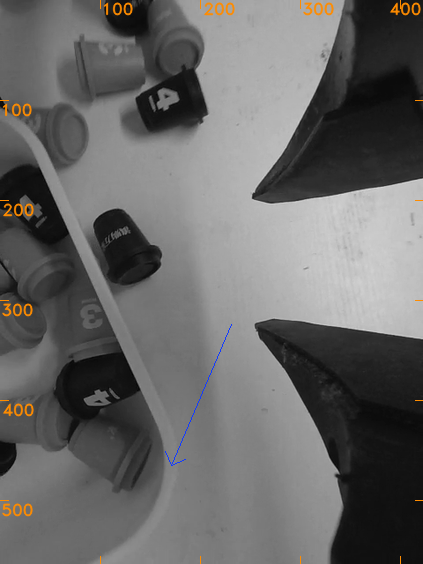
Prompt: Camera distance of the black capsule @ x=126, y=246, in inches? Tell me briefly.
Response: Close to 8.1 inches.

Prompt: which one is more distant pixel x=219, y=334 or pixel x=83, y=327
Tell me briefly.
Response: Farther: pixel x=219, y=334

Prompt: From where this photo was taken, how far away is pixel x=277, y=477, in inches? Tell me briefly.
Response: 8.9 inches.

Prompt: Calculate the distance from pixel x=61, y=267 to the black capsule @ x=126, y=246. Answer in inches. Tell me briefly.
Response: ~1.7 inches

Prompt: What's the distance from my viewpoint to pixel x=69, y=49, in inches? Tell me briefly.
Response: Close to 9.9 inches.

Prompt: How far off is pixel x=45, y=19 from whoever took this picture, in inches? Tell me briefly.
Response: Close to 9.9 inches.

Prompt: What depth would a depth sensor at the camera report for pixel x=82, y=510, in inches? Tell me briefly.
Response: The depth is 8.2 inches.

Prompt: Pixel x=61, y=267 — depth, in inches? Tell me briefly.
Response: Approximately 8.3 inches.

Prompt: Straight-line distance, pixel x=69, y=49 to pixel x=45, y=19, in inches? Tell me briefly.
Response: About 1.1 inches, straight-line.

